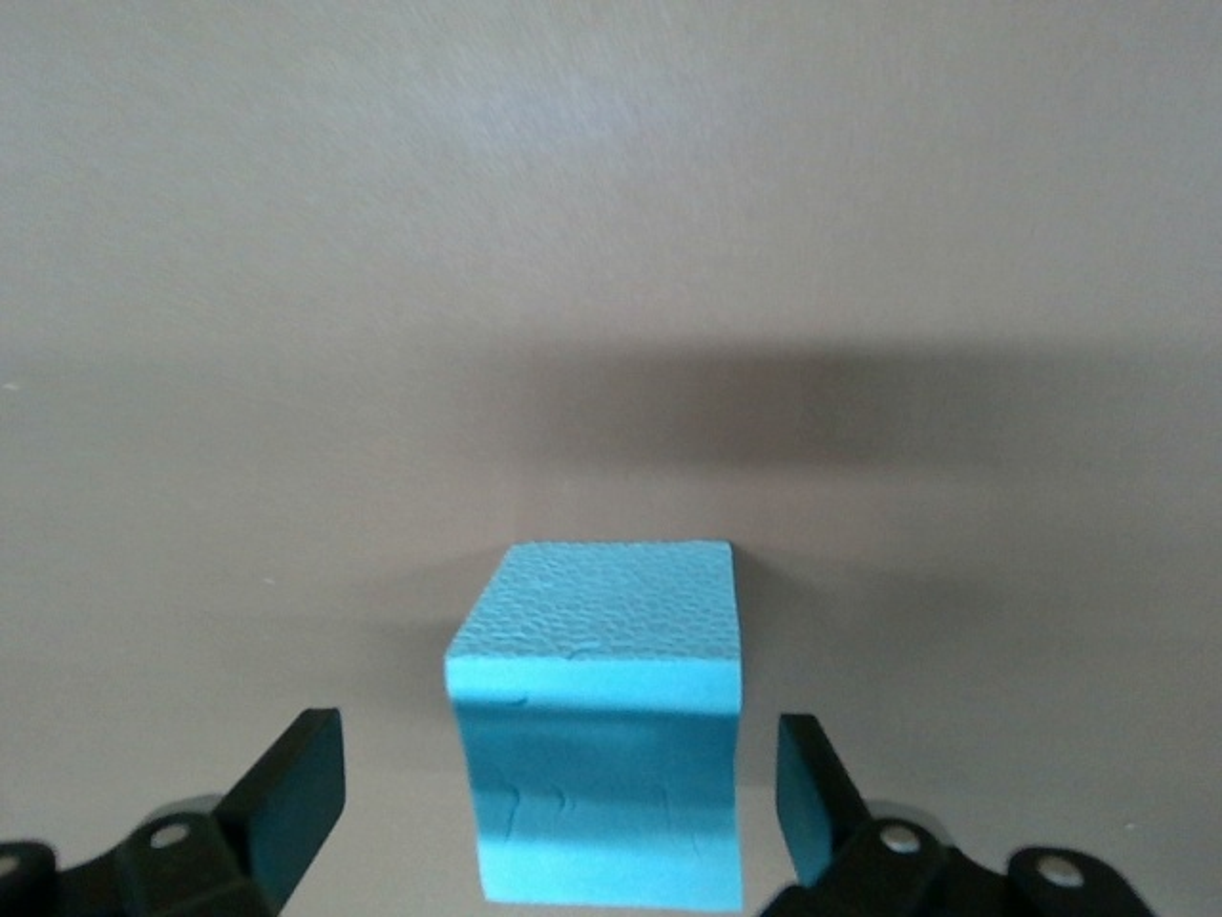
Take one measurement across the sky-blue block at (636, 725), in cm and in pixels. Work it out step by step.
Physical span ~ 5.9 cm
Endpoints: (461, 727), (736, 725)
Span in the image = sqrt((736 - 461)**2 + (727 - 725)**2) = 275 px
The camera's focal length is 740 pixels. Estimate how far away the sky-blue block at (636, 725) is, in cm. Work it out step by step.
Distance from the camera = focal length * physical span / span in the image = 740 * 5.9 / 275 = 15.9 cm
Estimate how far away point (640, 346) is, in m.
0.191
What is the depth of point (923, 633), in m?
0.206
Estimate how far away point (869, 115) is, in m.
0.170
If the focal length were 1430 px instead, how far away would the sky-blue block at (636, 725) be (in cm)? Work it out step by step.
Distance from the camera = focal length * physical span / span in the image = 1430 * 5.9 / 275 = 30.7 cm
